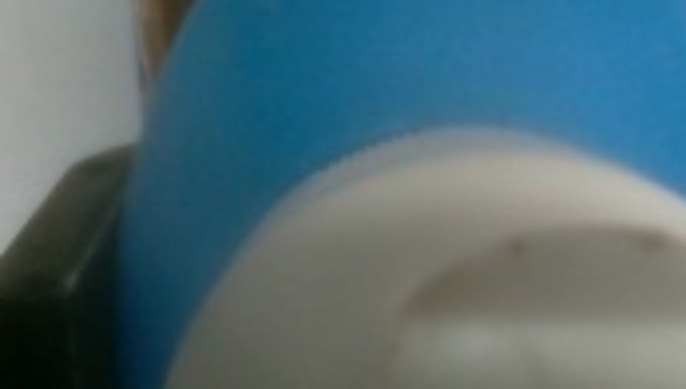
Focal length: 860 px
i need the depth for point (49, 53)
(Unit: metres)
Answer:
Its depth is about 0.360 metres.
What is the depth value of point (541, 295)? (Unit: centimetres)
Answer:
Its depth is about 5.9 centimetres.
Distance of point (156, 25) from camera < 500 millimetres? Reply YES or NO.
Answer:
YES
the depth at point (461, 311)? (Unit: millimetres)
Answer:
It's 59 millimetres away.
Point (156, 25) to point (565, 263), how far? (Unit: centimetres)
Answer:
15.3 centimetres
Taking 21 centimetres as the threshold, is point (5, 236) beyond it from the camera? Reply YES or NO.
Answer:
YES
